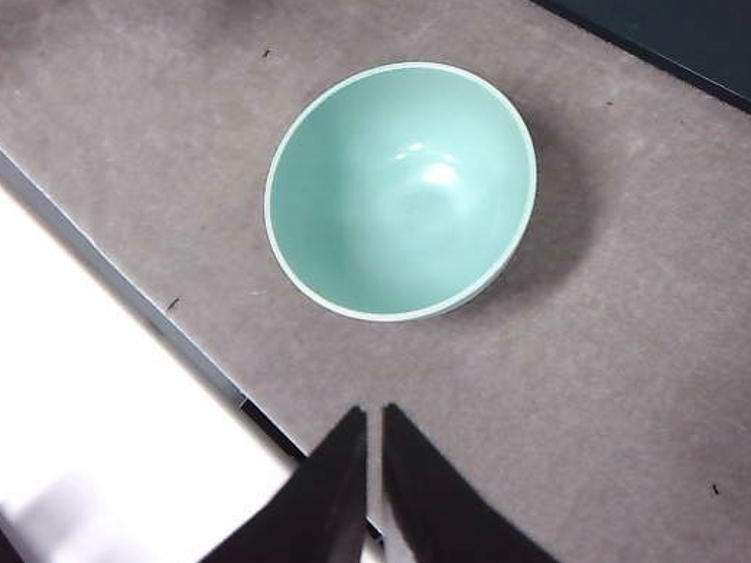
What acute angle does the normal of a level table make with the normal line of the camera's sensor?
22°.
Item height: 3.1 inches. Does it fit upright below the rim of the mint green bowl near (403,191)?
No.
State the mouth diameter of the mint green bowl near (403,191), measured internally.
4.5 inches.
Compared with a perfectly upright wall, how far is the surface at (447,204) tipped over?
87°.
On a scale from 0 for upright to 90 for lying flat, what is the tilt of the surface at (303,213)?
28°.
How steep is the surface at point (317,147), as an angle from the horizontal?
65°.
